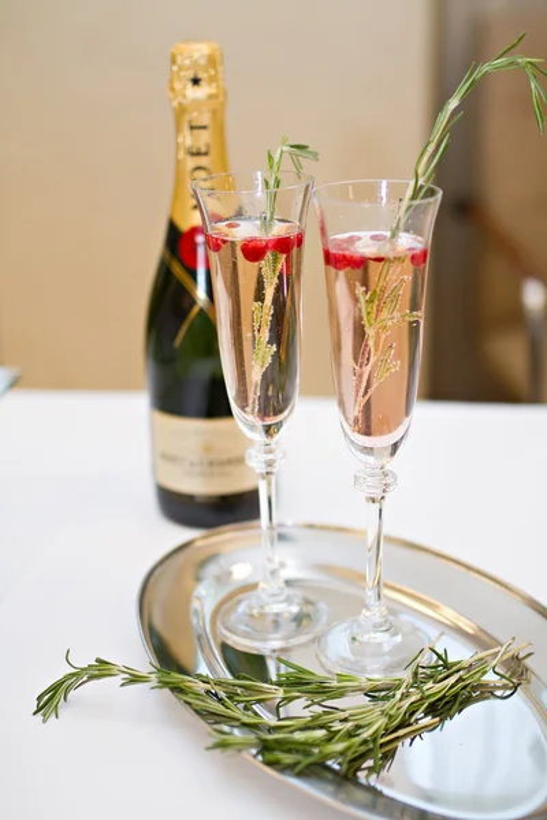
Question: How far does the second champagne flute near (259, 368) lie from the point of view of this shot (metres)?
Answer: roughly 0.82 metres

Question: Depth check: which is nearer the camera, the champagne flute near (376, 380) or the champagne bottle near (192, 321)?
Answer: the champagne flute

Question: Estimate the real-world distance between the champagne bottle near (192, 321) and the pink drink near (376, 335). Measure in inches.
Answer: roughly 12 inches

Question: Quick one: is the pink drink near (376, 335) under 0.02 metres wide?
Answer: no

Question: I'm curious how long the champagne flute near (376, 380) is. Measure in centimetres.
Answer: roughly 25 centimetres

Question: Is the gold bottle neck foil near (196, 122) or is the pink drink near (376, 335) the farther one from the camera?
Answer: the gold bottle neck foil

